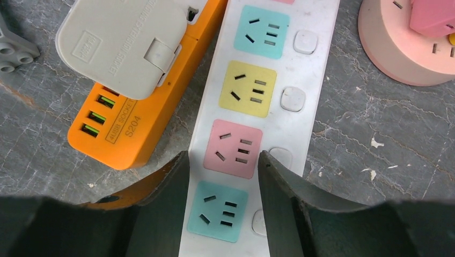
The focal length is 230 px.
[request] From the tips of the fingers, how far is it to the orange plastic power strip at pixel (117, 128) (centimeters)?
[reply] The distance separating the orange plastic power strip at pixel (117, 128) from the fingertips is 7.2 cm.
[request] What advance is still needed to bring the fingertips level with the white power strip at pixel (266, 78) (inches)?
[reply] The fingertips would draw level with the white power strip at pixel (266, 78) after a forward move of 1.8 in.
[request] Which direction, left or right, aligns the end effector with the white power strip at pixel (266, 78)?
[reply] With respect to the fingers, the white power strip at pixel (266, 78) is located on the right.
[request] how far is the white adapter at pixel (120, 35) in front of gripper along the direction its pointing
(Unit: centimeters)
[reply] The white adapter at pixel (120, 35) lies ahead of the gripper tips, along the gripper axis, by 3.6 cm.
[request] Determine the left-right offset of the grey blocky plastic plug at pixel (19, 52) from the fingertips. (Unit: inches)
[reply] The side-to-side move that centers the gripper on the grey blocky plastic plug at pixel (19, 52) is 6.1 in to the left.
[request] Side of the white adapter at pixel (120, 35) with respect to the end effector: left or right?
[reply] From the hand's current position, the white adapter at pixel (120, 35) is to the left.
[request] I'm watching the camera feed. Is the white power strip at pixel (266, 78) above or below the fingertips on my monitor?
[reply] The white power strip at pixel (266, 78) appears above the fingertips in the frame.
